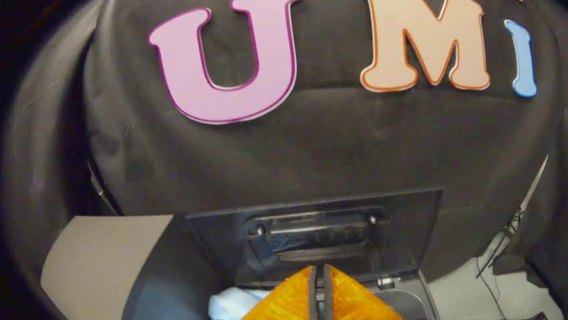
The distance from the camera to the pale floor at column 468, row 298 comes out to 654mm.
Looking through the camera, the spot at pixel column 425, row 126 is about 364mm away.
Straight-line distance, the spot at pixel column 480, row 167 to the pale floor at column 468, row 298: 1075mm.
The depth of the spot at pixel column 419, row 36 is 255mm.
